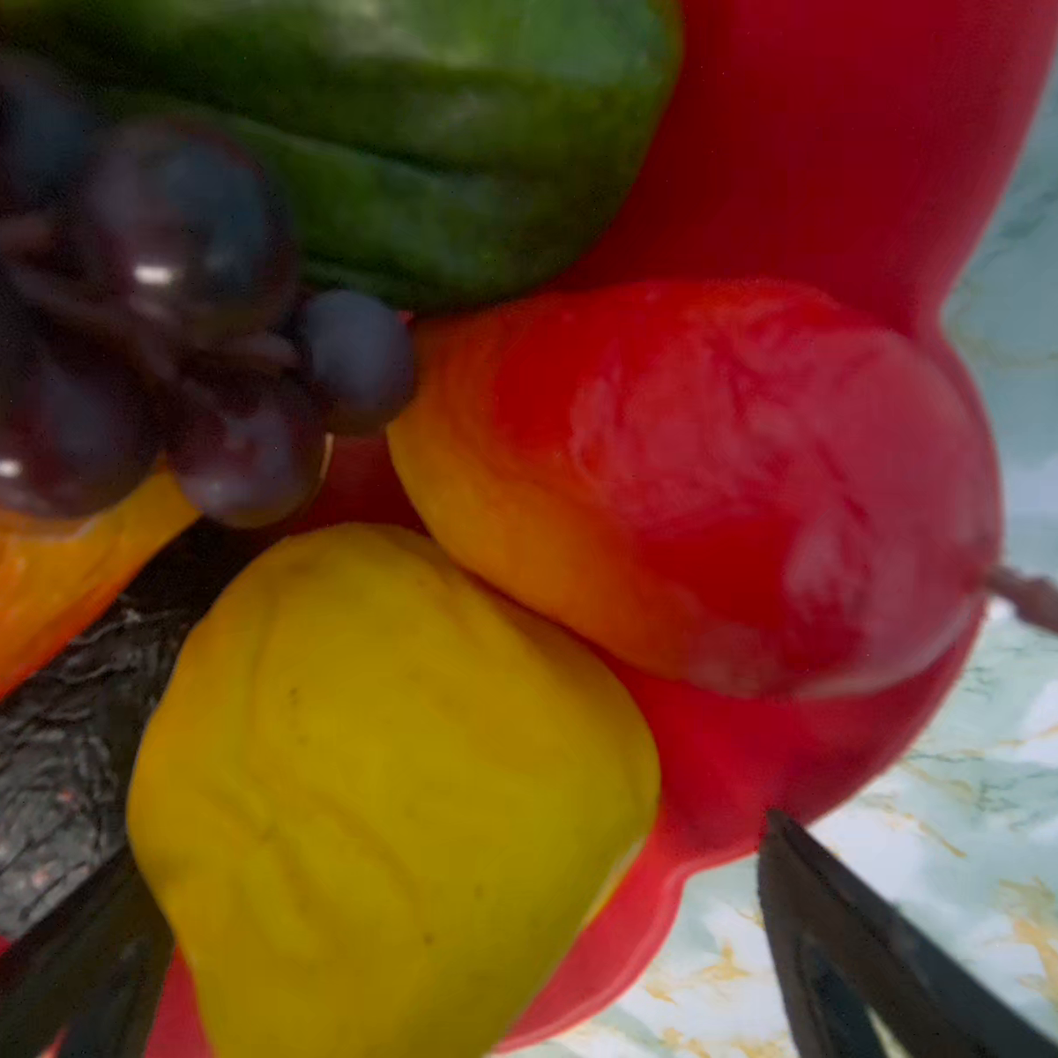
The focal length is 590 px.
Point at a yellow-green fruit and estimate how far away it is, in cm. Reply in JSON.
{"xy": [412, 927], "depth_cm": 6.5}
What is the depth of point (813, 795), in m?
0.10
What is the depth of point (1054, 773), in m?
0.14
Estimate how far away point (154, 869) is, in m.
0.07
